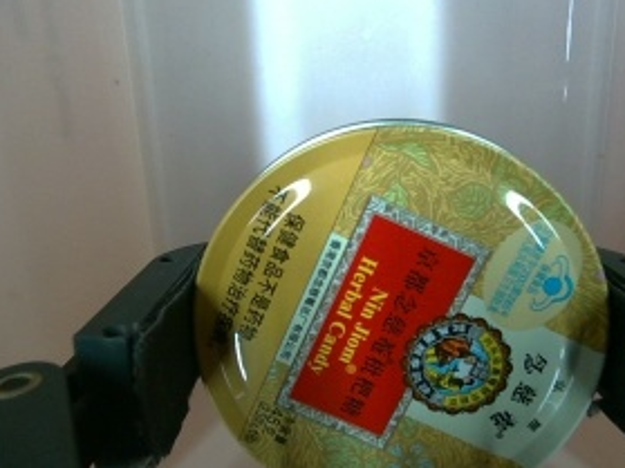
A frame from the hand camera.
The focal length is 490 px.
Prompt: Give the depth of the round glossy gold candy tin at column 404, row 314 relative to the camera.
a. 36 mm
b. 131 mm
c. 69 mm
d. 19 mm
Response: c

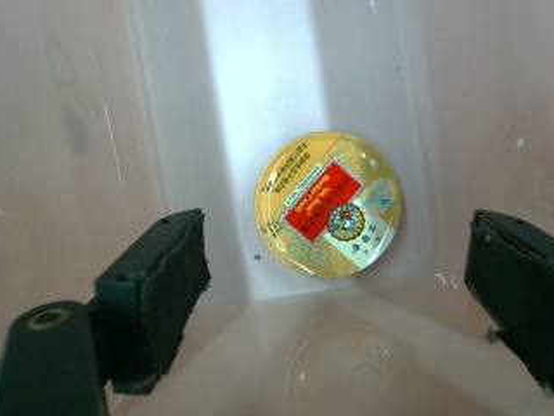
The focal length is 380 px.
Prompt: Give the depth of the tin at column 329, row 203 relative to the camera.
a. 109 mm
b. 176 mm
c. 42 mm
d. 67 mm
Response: b

